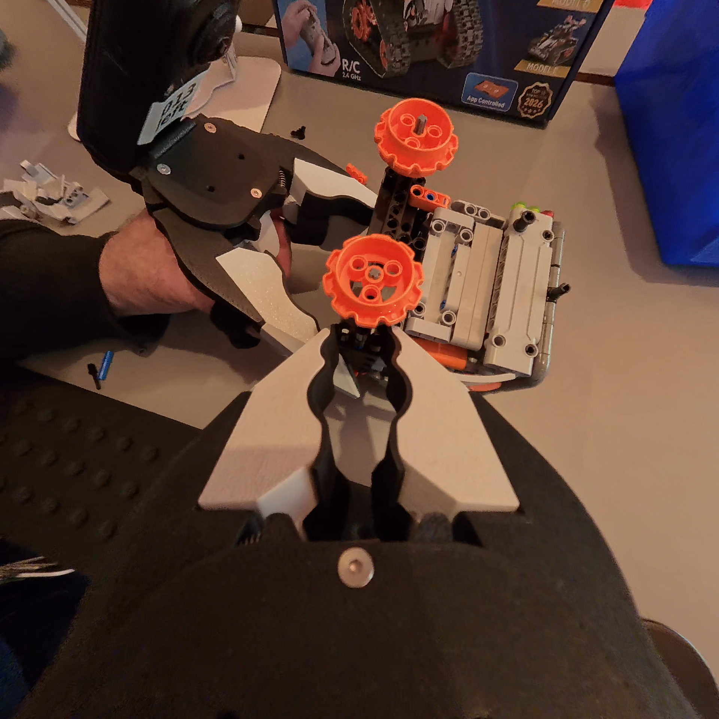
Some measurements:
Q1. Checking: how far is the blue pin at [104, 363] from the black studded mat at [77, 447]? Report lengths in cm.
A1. 6.9 centimeters

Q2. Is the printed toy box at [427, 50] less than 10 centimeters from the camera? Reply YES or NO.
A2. NO

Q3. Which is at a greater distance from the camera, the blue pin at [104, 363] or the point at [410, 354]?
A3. the blue pin at [104, 363]

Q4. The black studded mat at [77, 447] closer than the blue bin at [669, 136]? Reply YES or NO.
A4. YES

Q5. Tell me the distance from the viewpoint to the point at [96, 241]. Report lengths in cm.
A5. 19.7 centimeters

